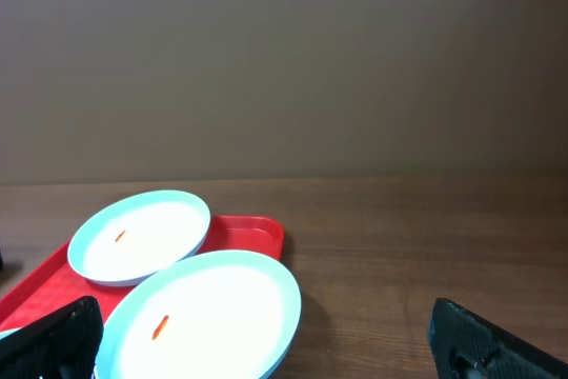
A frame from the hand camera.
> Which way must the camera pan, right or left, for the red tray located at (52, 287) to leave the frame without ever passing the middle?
right
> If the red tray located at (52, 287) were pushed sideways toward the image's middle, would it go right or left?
right
